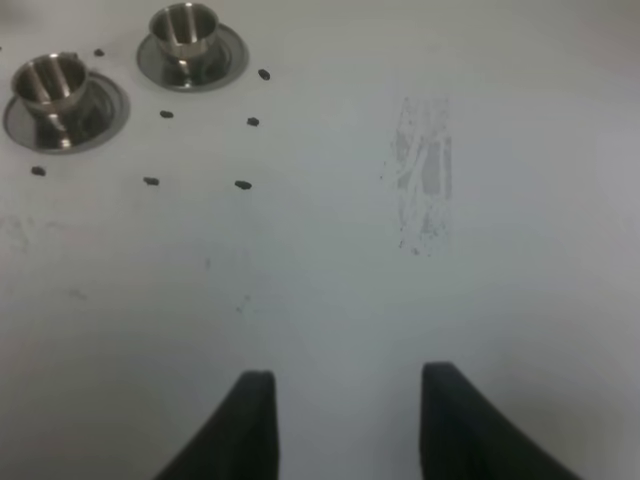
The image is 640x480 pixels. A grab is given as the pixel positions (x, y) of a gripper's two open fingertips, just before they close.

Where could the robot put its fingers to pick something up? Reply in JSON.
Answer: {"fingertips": [[3, 130], [115, 93]]}

